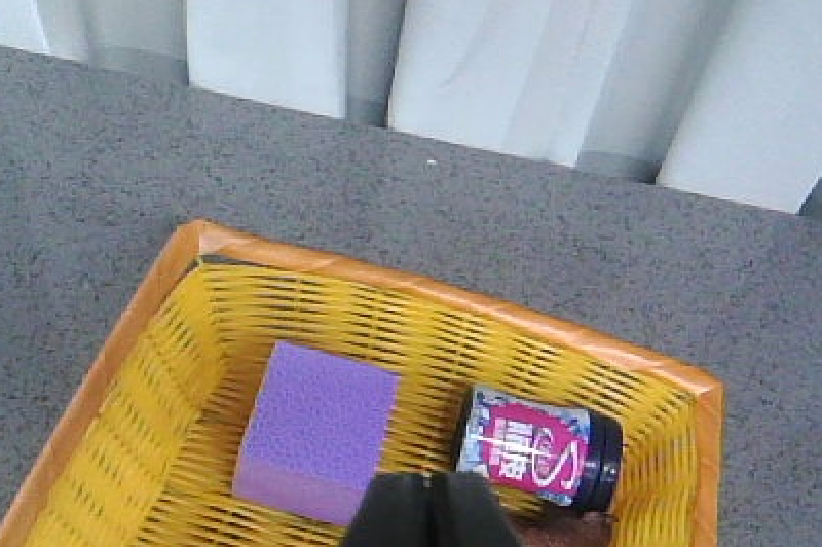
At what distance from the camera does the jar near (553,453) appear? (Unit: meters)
Somewhere near 0.486 m.
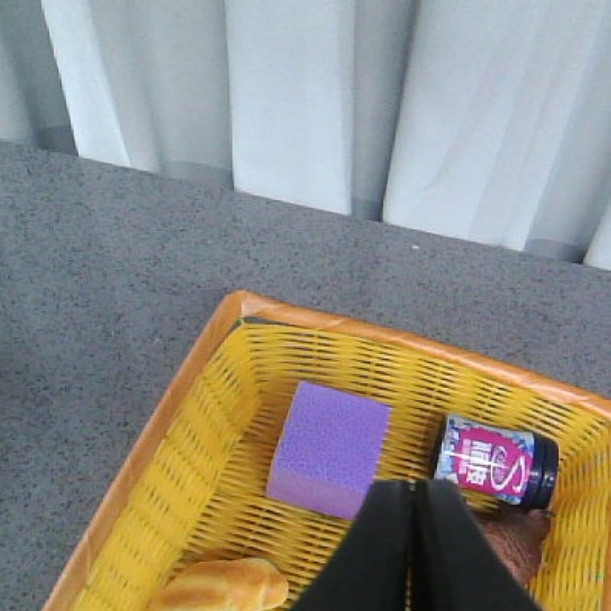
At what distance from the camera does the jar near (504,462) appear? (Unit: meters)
Somewhere near 0.486 m.
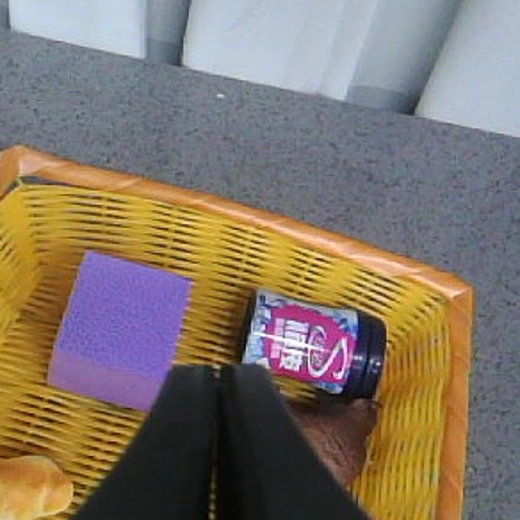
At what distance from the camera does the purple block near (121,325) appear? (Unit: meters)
Somewhere near 0.452 m.
